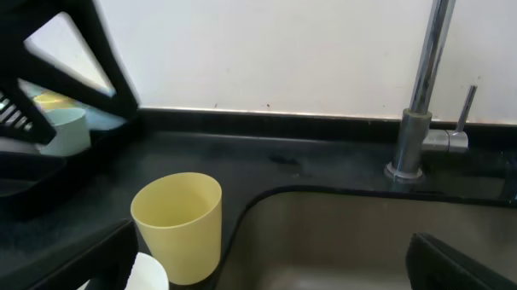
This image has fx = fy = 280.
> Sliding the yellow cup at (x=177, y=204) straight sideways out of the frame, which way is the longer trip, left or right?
right
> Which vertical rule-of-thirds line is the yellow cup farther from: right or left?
right
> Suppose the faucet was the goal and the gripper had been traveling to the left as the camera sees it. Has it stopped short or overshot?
overshot
